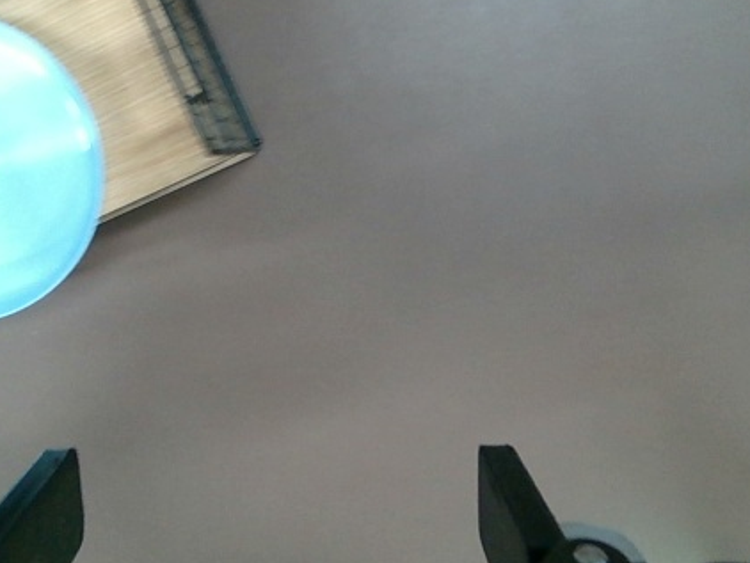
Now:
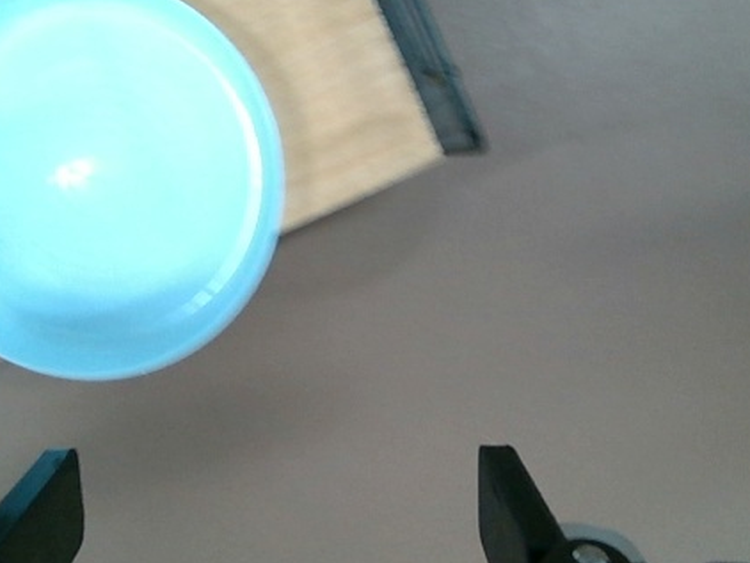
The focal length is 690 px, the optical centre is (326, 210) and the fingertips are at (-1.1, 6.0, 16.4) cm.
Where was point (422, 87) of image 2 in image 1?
[202, 106]
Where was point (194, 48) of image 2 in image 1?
[34, 71]
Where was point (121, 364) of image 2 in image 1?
out of view
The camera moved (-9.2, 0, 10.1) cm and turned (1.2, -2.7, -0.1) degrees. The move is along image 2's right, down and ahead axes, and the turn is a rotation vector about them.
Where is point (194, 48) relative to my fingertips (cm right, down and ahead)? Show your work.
Same point in image 1: (34, 71)
Lens distortion: small
With the camera's turn undone = (34, 71) rotated by (-1.2, 2.7, 0.1) degrees = (73, 88)
Disparity in x = 73 - 194 = -121 px
Pixels from centre = 73 - 326 = -253 px
Depth = (focal length × move right - pixels from centre × move ahead) / disparity = (690 × (-9.2) - (-253) × 10.1) / (-121) = (-6348 - (-2555.3)) / (-121) = -3792.7 / (-121) = 31.3 cm
Right of the camera = (x - centre x) × depth / focal length = (194 - 326) × 31.3 / 690 = -6.0 cm
Down from the camera = (y - centre y) × depth / focal length = (48 - 210) × 31.3 / 690 = -7.3 cm
Offset = (right, down, depth) - fingertips = (-6.0, -7.3, 31.3) - (-1.1, 6.0, 16.4) = (-4.9, -13.3, 14.9) cm
Is that point where the fingertips would close? no
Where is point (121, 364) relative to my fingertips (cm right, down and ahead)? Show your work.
Same point in image 1: out of view, so can't triangulate
Depth ≈ 31.7 cm
Right of the camera = (x - centre x) × depth / focal length = (121 - 326) × 31.7 / 690 = -9.4 cm
Down from the camera = (y - centre y) × depth / focal length = (364 - 210) × 31.7 / 690 = 7.1 cm
Offset = (right, down, depth) - fingertips = (-9.4, 7.1, 31.7) - (-1.1, 6.0, 16.4) = (-8.3, 1.1, 15.3) cm
Is that point where the fingertips would close? no
